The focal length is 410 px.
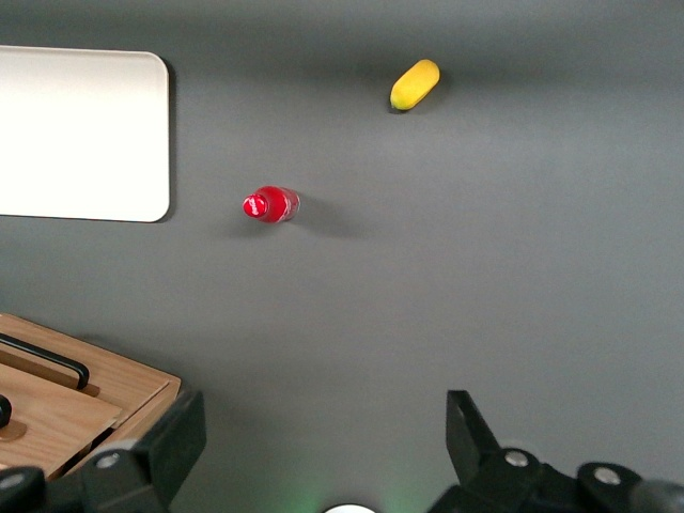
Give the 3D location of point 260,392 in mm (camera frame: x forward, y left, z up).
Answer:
(721, 153, -239)

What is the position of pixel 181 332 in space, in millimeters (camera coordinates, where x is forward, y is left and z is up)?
(710, 287, -132)

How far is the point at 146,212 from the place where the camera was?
2.242 feet

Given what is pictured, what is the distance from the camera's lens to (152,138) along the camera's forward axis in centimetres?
66.7

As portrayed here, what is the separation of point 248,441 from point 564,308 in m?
0.60

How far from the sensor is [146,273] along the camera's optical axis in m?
0.70

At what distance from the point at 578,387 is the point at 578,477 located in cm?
72.6

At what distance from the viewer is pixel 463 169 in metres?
0.66

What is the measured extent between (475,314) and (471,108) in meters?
0.34

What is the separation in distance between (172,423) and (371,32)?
66.1cm

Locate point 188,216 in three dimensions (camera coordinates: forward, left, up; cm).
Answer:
(68.3, 26.4, 6.7)

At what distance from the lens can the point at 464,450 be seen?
0.377 feet

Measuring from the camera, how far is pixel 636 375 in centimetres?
70.1

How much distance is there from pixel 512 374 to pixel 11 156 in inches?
36.23

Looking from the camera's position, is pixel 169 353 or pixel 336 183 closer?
pixel 336 183

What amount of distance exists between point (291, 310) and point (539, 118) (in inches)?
20.03

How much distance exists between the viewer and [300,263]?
2.260 feet

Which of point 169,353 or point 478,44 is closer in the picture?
point 478,44

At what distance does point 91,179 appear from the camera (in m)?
0.68

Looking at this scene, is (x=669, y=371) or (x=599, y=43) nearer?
(x=599, y=43)

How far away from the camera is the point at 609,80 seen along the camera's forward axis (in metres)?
0.64
